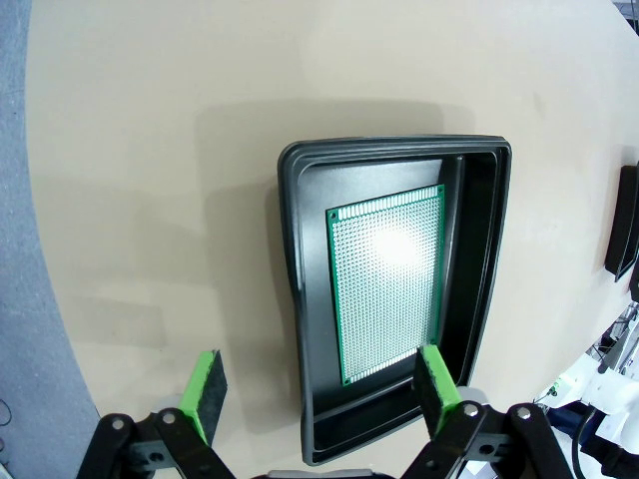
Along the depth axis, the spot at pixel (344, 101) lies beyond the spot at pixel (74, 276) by 3.3 centimetres.
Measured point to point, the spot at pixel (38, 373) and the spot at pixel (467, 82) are 128.9 centimetres apart.
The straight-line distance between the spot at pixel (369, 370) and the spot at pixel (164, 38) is 22.4 centimetres.
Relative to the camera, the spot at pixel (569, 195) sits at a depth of 30.4 centimetres.
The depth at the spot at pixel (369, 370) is 23.2 centimetres.
